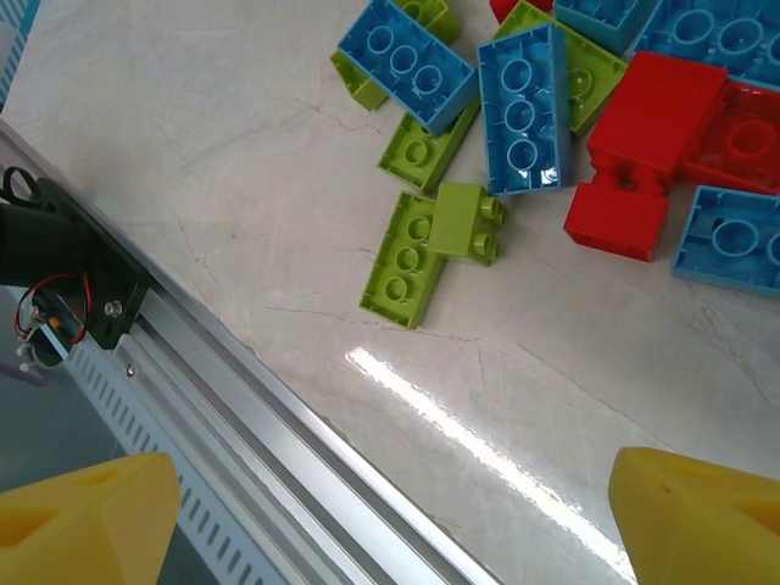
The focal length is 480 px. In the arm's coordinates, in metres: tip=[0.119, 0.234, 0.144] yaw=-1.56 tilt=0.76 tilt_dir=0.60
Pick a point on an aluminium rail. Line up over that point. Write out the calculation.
Aluminium rail: pixel (245, 416)
Spot straight below the gripper: (537, 412)
Offset right in the image ~ -0.177 m
Offset up in the image ~ -0.008 m
Image right, in the arm's axes = (cos(yaw), sin(yaw)) = (cos(-1.56), sin(-1.56)) = (0.011, -1.000)
Image up, in the arm's axes = (-sin(yaw), cos(yaw)) = (1.000, 0.011)
Move = offset right * image right + offset up * image up = -0.177 * (0.011, -1.000) + (-0.008) * (1.000, 0.011) = (-0.010, 0.177) m
Target = tip + move = (0.119, 0.234) + (-0.010, 0.177) = (0.109, 0.411) m
Distance to move = sqrt((-0.010)**2 + 0.177**2) = 0.177 m
Lined up already (within 0.02 m)? 0.177 >= 0.02, so no
